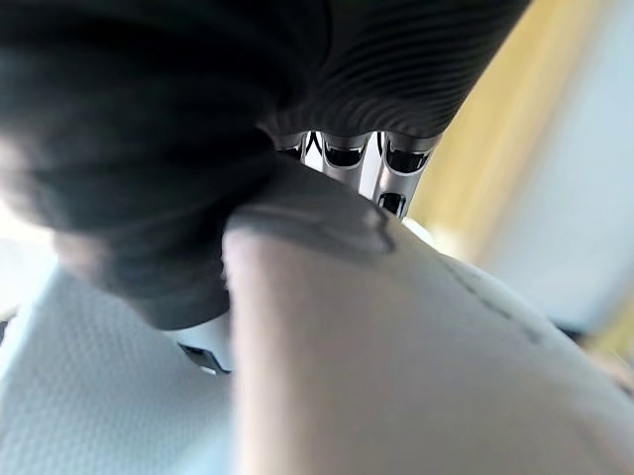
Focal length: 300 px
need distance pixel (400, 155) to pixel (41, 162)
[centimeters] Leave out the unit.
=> 9.6
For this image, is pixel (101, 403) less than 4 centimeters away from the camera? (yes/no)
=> No
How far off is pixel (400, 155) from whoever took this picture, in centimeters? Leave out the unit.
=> 10.3
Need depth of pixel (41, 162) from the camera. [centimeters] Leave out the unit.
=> 3.5
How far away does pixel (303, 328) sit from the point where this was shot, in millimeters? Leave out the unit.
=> 46
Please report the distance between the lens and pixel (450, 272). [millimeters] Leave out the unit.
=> 65
